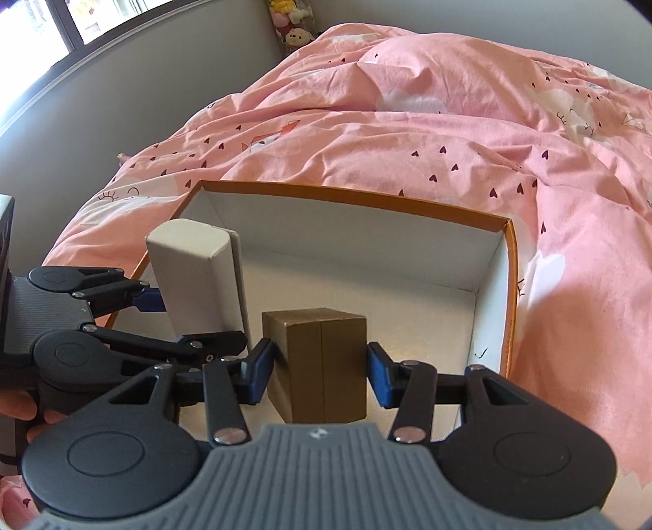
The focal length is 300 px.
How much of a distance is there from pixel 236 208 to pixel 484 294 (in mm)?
263

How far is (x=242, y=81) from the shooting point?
5.115 feet

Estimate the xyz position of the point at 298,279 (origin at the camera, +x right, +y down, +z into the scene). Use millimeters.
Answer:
(-30, 6, 347)

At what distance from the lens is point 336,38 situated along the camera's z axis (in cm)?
76.1

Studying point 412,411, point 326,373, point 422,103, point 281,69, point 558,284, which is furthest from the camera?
point 281,69

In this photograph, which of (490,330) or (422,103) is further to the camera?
(422,103)

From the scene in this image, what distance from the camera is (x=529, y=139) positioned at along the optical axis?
1.114 ft

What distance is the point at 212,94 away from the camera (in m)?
1.427

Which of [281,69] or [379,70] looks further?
[281,69]

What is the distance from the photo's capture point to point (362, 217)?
26.5 centimetres

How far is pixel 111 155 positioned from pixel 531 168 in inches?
59.80

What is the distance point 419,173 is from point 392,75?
281 mm

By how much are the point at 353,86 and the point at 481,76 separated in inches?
9.81

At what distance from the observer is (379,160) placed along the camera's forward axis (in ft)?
1.241

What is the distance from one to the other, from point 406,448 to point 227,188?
291 mm

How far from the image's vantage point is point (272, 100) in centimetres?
57.0

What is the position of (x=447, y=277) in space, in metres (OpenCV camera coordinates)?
(0.124, 0.003, 0.295)

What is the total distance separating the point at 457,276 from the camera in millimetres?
287

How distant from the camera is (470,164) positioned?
13.28 inches

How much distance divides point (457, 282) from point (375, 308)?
0.090 m

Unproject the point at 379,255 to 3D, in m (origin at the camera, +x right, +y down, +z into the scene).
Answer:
(0.055, -0.019, 0.305)

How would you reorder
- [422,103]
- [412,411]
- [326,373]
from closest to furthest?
[412,411] → [326,373] → [422,103]

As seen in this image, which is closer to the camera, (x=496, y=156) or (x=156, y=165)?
(x=496, y=156)
